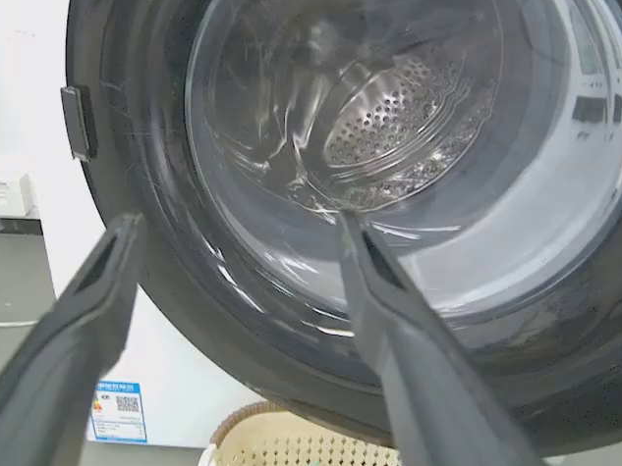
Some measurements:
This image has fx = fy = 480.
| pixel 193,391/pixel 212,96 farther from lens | pixel 193,391 |
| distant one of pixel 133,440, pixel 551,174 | pixel 133,440 |
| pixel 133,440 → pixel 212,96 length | 17.9 inches |
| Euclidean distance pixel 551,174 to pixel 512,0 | 6.2 inches |
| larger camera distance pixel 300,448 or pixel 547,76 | pixel 300,448 |
